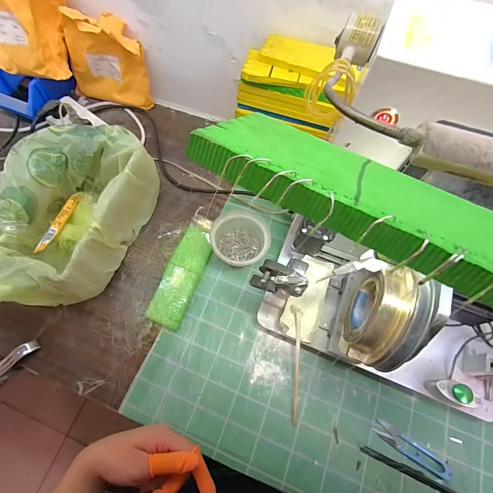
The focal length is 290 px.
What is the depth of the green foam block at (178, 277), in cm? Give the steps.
Edge pixels: (202, 229), (159, 325)
True size: about 17.7 cm
Size in pixels = sqrt((202 - 159)^2 + (325 - 229)^2) = 105 px
Distance = focal length * true size / size in pixels = 290 * 17.7 / 105 = 48.9 cm
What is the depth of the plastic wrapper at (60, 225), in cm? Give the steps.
Edge pixels: (79, 192), (39, 252)
True size: about 11.6 cm
Size in pixels = sqrt((79 - 39)^2 + (252 - 192)^2) = 72 px
Distance = focal length * true size / size in pixels = 290 * 11.6 / 72 = 46.7 cm
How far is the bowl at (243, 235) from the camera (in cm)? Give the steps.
Edge pixels: (209, 239), (271, 239)
True size: about 10.7 cm
Size in pixels = 271 - 209 = 62 px
Distance = focal length * true size / size in pixels = 290 * 10.7 / 62 = 50.0 cm
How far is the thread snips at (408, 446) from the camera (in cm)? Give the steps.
Edge pixels: (373, 425), (452, 477)
True size: about 12.7 cm
Size in pixels = sqrt((452 - 373)^2 + (477 - 425)^2) = 95 px
Distance = focal length * true size / size in pixels = 290 * 12.7 / 95 = 38.8 cm
